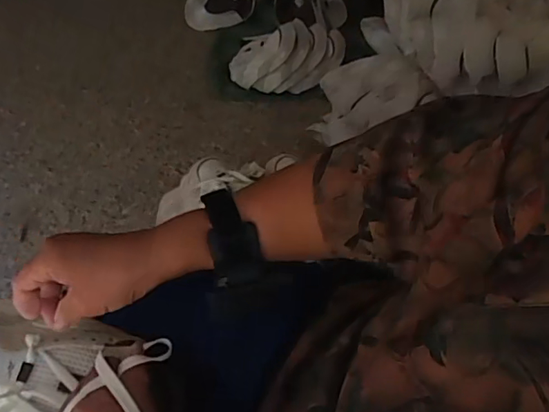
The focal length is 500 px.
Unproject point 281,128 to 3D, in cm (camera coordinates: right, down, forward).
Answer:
(1.5, -19.6, 123.7)

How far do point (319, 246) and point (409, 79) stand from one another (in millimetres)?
528

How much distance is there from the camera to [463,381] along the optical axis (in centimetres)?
25.1

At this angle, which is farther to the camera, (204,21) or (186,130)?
(204,21)

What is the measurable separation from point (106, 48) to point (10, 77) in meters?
0.264

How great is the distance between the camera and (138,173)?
3.621 feet

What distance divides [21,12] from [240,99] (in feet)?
2.576

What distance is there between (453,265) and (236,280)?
0.548 ft

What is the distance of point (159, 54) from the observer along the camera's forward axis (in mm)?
1362

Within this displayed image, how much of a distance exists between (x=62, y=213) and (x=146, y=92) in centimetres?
41.8

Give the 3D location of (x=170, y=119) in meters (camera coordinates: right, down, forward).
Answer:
(-0.260, -0.216, 1.231)

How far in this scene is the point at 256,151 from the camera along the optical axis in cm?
122.2

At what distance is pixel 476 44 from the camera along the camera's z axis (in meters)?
0.644

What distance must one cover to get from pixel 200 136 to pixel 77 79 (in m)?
0.380

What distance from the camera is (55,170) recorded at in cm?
110.9

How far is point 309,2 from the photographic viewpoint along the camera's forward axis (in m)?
1.401

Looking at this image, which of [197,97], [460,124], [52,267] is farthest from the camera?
[197,97]

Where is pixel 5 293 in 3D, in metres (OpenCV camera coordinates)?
(-0.508, 0.162, 0.946)

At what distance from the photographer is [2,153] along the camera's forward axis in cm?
114.4

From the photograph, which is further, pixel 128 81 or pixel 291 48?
pixel 128 81

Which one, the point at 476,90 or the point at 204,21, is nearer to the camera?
the point at 476,90

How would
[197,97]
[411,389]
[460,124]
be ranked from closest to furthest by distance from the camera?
[411,389]
[460,124]
[197,97]

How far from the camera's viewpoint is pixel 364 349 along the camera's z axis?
34.9 cm
